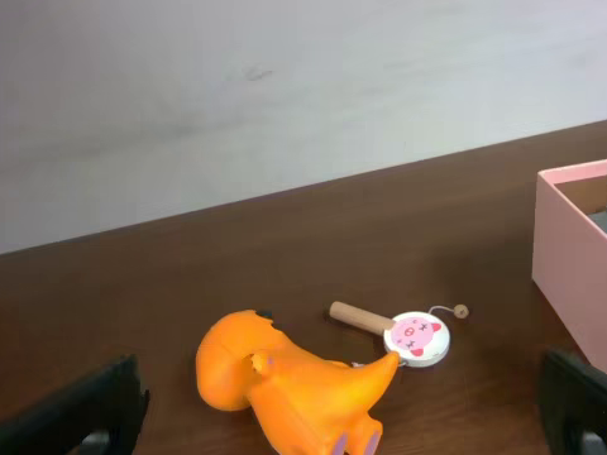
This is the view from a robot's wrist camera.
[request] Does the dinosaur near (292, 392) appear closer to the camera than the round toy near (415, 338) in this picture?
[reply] Yes.
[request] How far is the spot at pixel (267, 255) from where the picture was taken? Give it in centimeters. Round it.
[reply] Roughly 48 centimeters from the viewpoint.
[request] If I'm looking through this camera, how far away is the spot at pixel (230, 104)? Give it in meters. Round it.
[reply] It's about 0.57 meters away.
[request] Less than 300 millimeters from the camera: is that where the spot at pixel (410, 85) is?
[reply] No.
